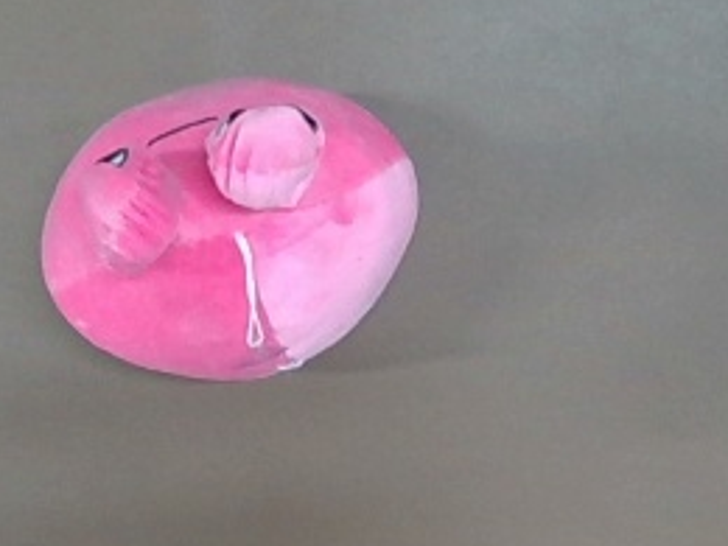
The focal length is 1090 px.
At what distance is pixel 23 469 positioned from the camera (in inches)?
25.73

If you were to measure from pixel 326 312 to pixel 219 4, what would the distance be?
20.7 cm

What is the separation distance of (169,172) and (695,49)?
1.023 ft

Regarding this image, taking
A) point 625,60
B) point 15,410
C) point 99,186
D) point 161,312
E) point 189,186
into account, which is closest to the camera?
point 99,186

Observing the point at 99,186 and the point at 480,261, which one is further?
the point at 480,261

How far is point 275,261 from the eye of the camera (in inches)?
19.24

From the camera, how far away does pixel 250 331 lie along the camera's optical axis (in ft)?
1.665

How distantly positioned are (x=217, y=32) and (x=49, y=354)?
212 mm

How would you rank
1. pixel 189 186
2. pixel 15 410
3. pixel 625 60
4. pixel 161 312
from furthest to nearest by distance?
pixel 15 410
pixel 625 60
pixel 161 312
pixel 189 186

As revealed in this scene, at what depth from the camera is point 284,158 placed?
43.9 cm

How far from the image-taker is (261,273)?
0.490m

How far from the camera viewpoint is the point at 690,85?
61.0 cm

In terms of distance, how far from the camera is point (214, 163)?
44.5 centimetres

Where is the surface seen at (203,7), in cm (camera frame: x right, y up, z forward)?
(-9.0, 14.8, 62.1)

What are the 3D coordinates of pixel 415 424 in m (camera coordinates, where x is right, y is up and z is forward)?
(0.031, -0.090, 0.638)

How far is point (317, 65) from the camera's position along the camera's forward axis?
62.1cm

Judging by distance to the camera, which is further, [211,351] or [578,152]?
[578,152]

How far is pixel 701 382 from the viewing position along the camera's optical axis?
62.5 cm

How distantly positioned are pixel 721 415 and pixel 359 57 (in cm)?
29.4

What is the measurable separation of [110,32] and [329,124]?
0.618ft

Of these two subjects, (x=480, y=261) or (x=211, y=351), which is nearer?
(x=211, y=351)

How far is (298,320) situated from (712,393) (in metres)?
0.265

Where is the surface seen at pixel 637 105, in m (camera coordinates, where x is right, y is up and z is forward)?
(0.153, 0.093, 0.613)
